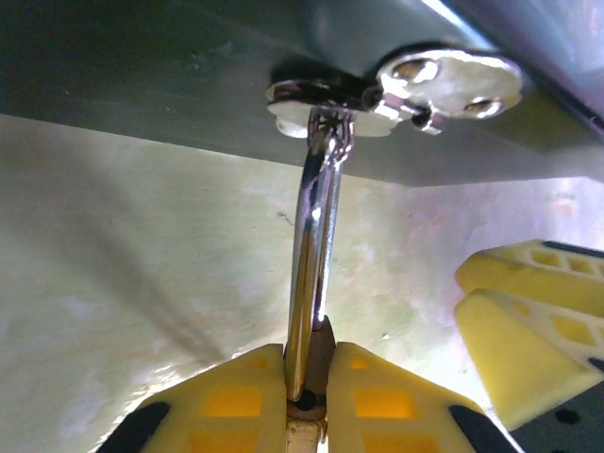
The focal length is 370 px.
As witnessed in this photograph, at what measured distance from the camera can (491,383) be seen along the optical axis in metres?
0.117

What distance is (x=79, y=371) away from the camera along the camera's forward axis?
0.289 ft

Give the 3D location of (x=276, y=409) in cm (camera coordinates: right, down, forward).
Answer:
(-0.5, 3.2, 6.4)

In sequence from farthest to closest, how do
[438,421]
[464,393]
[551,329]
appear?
1. [464,393]
2. [551,329]
3. [438,421]

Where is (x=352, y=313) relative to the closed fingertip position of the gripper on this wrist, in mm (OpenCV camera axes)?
(19, 6, 54)

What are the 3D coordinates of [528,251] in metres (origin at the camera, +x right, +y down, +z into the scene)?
(0.090, 0.010, 0.146)

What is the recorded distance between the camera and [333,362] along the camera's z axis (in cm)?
8.0

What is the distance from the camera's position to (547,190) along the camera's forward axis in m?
0.293

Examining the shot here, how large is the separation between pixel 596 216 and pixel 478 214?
0.274 meters

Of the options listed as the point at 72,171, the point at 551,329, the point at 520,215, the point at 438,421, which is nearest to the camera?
the point at 438,421

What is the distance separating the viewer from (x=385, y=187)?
160 millimetres

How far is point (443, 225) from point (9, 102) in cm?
17.8

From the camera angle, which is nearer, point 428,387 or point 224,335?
point 428,387

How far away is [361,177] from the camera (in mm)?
151

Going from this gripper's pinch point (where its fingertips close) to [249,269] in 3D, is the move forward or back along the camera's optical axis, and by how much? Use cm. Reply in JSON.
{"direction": "forward", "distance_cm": 2.3}

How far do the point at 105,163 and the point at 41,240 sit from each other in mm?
23

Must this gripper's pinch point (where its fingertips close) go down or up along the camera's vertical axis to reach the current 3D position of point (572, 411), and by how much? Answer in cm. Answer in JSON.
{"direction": "down", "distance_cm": 2.2}

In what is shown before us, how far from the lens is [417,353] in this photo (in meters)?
0.180

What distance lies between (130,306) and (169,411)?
0.136 feet

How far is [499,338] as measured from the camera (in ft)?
0.378

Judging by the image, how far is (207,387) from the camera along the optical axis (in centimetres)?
7.1

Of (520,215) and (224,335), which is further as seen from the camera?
(520,215)

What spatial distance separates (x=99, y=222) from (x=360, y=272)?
9.8cm

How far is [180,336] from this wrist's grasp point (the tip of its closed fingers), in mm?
36

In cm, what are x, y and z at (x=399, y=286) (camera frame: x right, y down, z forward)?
(4.5, 2.7, 16.9)

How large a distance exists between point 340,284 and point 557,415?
77mm

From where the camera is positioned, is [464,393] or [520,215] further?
[520,215]
